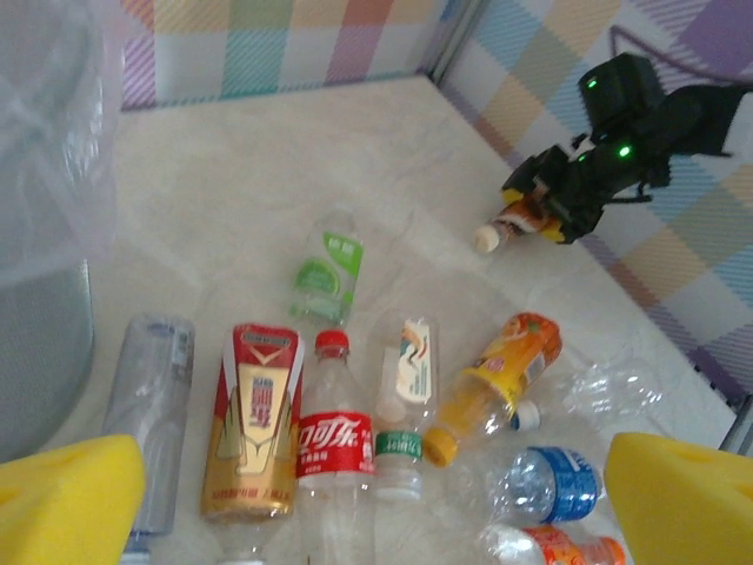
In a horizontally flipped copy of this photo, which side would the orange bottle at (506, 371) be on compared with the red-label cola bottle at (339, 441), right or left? Left.
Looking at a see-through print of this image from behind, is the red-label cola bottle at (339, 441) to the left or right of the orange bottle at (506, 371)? Right.
